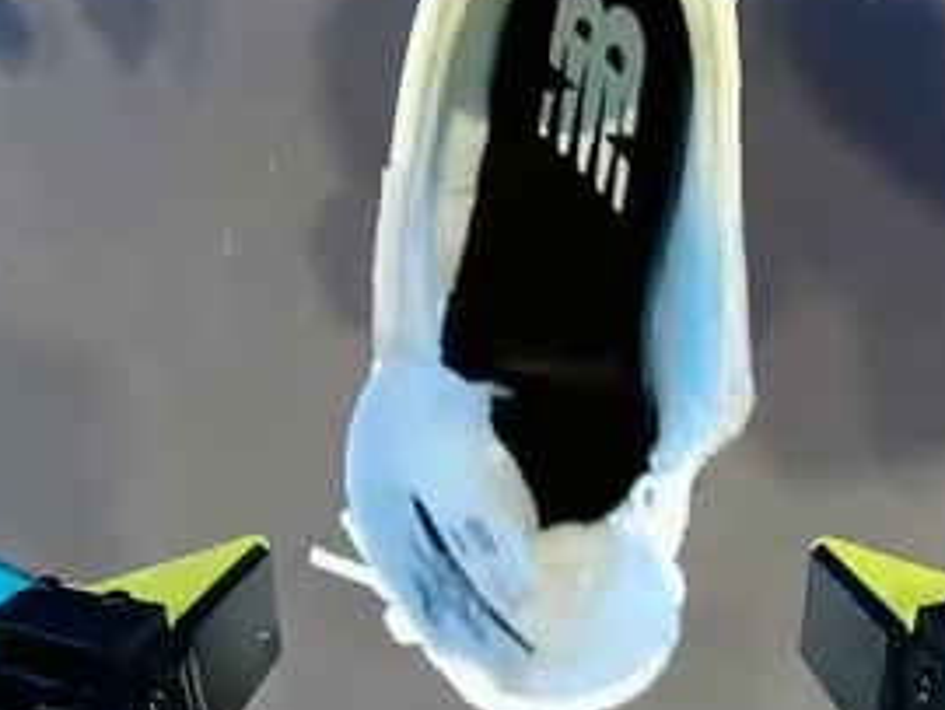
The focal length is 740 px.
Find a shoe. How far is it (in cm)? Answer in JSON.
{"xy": [561, 316], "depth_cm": 21.7}
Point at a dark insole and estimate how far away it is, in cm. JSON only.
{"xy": [593, 54], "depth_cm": 19.4}
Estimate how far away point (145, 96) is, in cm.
24.5
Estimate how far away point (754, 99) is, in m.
0.233
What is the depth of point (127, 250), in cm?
25.8
